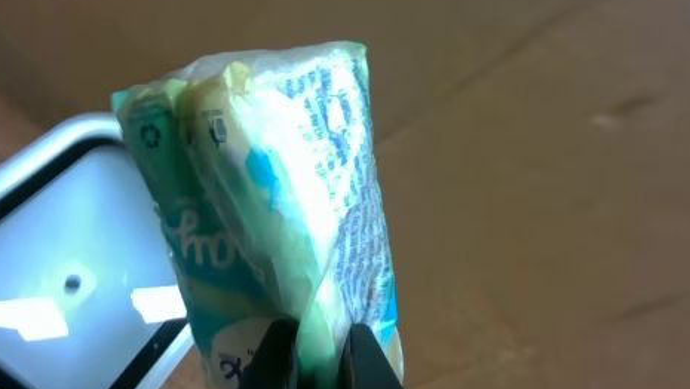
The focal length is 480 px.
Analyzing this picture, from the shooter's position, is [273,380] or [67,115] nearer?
[273,380]

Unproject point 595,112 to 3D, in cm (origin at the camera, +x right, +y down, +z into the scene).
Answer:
(10.0, -3.3, 19.3)

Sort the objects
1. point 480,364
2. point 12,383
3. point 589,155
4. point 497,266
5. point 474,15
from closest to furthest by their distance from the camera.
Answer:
point 12,383
point 474,15
point 589,155
point 497,266
point 480,364

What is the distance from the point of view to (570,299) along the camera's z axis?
25.2 cm

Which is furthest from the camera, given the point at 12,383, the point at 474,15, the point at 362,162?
the point at 474,15

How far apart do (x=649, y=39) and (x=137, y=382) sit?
215mm

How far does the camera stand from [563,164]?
209mm

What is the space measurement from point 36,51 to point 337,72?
225mm

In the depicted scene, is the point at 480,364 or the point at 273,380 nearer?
the point at 273,380

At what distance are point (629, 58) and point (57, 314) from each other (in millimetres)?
217

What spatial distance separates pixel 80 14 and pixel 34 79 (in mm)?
53

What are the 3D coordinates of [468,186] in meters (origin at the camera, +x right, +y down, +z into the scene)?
(0.058, -0.004, 0.229)

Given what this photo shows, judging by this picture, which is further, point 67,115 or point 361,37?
point 67,115

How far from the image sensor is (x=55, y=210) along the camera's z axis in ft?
0.521

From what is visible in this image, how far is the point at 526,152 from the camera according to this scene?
21.1 cm

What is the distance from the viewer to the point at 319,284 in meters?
0.087

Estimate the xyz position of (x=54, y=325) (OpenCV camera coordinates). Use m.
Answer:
(-0.091, 0.041, 0.150)

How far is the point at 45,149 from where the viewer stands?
163 millimetres

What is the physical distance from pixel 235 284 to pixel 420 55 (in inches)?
5.50

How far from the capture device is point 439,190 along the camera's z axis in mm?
234

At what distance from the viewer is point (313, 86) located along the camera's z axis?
92 mm

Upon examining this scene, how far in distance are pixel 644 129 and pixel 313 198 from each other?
164 mm

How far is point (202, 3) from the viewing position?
8.24 inches
